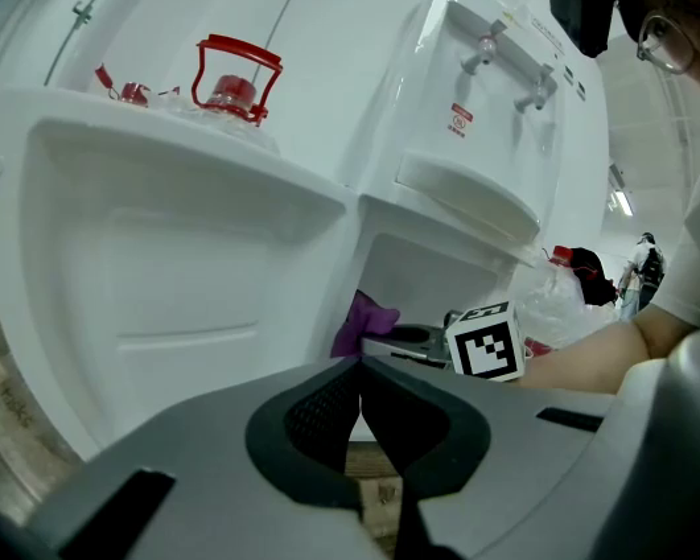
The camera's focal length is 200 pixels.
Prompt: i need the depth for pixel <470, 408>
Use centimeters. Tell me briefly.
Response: In this image, the depth of pixel <470, 408> is roughly 5.5 cm.

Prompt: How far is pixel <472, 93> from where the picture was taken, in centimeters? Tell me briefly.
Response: Looking through the camera, pixel <472, 93> is about 17.7 cm away.

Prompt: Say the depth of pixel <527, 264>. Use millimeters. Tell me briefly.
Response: Measured from the camera, pixel <527, 264> is 247 mm away.

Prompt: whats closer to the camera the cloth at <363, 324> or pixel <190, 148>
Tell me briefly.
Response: Of the cloth at <363, 324> and pixel <190, 148>, nearest the camera position is pixel <190, 148>.

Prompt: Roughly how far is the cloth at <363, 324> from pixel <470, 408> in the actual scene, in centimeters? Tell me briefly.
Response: The direct distance between the cloth at <363, 324> and pixel <470, 408> works out to 22.3 cm.

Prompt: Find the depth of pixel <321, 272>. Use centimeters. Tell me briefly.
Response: The range from the camera to pixel <321, 272> is 21.1 cm.

